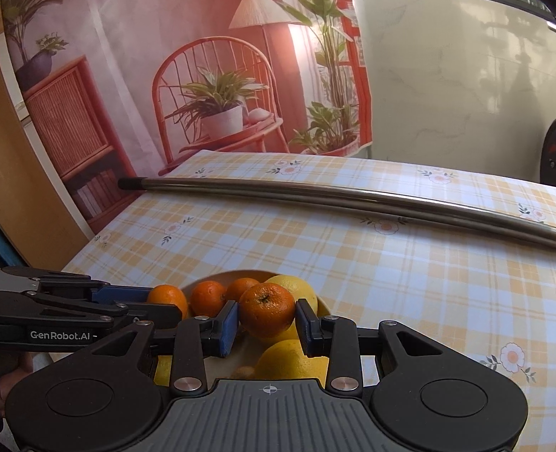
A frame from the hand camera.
deeper of pixel <183, 192> and the small orange at <266, 309>: pixel <183, 192>
pixel <248, 184> / pixel <425, 347> distance: 0.38 m
pixel <158, 158> observed depth: 0.74 m
